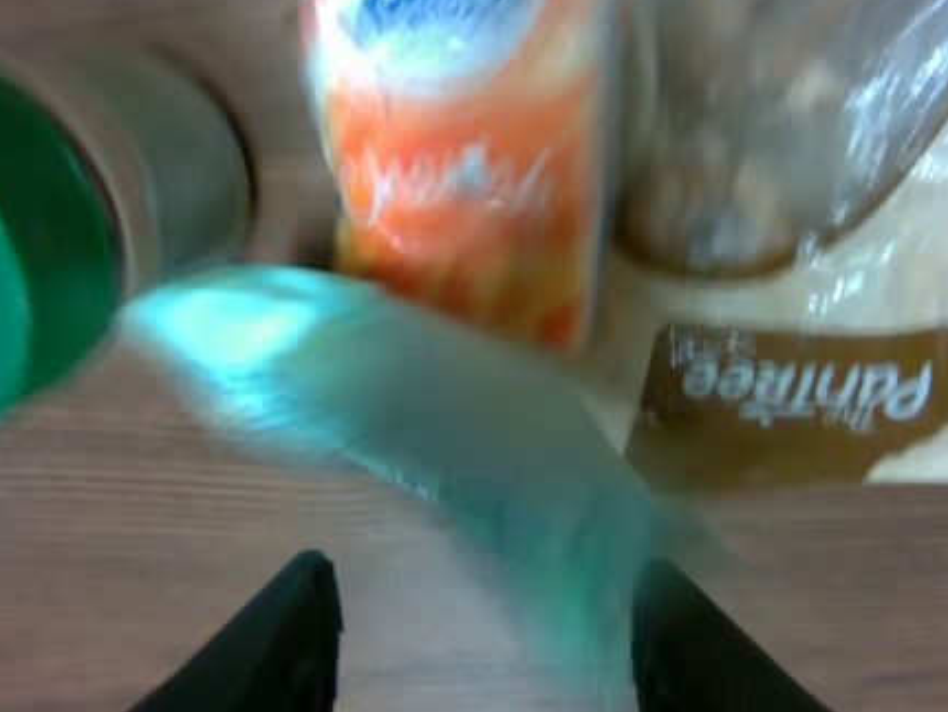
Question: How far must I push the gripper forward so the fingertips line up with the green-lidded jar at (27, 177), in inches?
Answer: Depth-wise, along the approach, the green-lidded jar at (27, 177) lies in front of the fingers by 1.3 in.

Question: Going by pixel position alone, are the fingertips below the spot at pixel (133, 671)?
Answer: No.

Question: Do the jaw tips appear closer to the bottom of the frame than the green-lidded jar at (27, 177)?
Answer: Yes.

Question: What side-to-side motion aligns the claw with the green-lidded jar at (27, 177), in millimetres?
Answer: To line the gripper up with the green-lidded jar at (27, 177), it needs to move 71 mm to the left.

